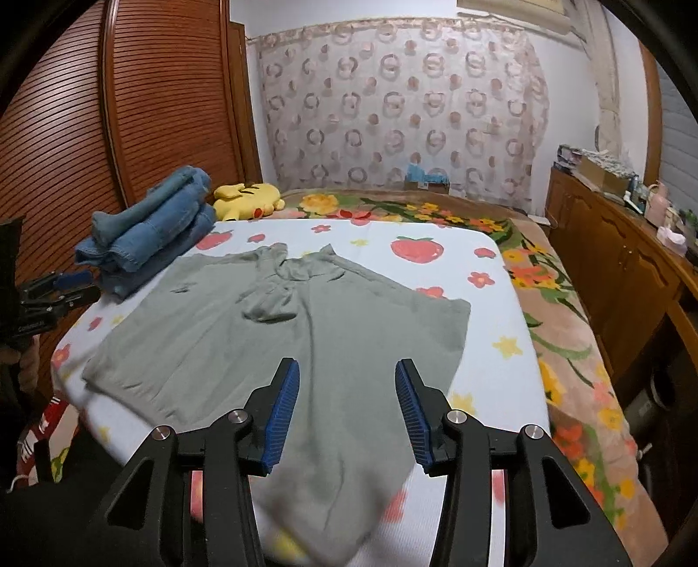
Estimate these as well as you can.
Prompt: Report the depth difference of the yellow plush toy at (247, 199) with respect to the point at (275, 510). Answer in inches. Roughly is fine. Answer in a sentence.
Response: Along the optical axis, the yellow plush toy at (247, 199) is offset behind the point at (275, 510) by 38 inches.

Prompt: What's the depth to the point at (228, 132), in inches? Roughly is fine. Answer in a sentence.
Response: The point at (228, 132) appears at a camera distance of 43 inches.

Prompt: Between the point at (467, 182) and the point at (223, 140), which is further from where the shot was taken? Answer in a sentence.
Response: Comparing the point at (467, 182) and the point at (223, 140), the more distant object is the point at (467, 182).

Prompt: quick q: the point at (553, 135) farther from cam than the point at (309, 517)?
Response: yes

